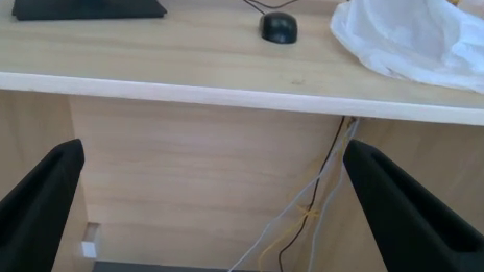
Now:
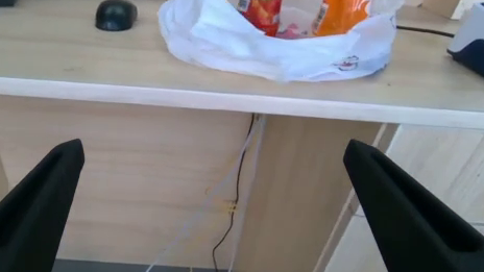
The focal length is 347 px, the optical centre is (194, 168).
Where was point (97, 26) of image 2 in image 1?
[265, 38]
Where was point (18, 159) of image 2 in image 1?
[98, 166]
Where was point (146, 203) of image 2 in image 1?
[220, 208]
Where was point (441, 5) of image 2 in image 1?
out of view
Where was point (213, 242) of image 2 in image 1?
[281, 245]
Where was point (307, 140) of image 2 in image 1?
[439, 147]
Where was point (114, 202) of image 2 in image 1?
[188, 207]
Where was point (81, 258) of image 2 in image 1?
[145, 263]
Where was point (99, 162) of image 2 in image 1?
[180, 167]
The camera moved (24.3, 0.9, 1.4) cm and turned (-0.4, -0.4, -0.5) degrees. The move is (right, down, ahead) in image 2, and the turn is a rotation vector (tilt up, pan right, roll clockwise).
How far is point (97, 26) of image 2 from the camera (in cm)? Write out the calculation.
Match in image 1: (265, 38)
Lens distortion: small
With the camera's turn undone = (265, 38) rotated by (0.4, 0.4, 0.5) degrees = (269, 36)
Parallax in x = 269 - 97 = 172 px
Pixels from centre = 269 - 194 = 75 px
Depth = (focal length × move right - pixels from centre × move ahead) / parallax = (347 × 24.3 - 75 × 1.4) / 172 = (8432.1 - 105) / 172 = 8327.1 / 172 = 48.4 cm
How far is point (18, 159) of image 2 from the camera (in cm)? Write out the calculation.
Match in image 1: (98, 166)
Lens distortion: small
With the camera's turn undone = (98, 166) rotated by (0.4, 0.4, 0.5) degrees = (101, 163)
Parallax in x = 101 - 18 = 83 px
Pixels from centre = 101 - 194 = -93 px
Depth = (focal length × move right - pixels from centre × move ahead) / parallax = (347 × 24.3 - (-93) × 1.4) / 83 = (8432.1 - (-130.2)) / 83 = 8562.3 / 83 = 103.2 cm
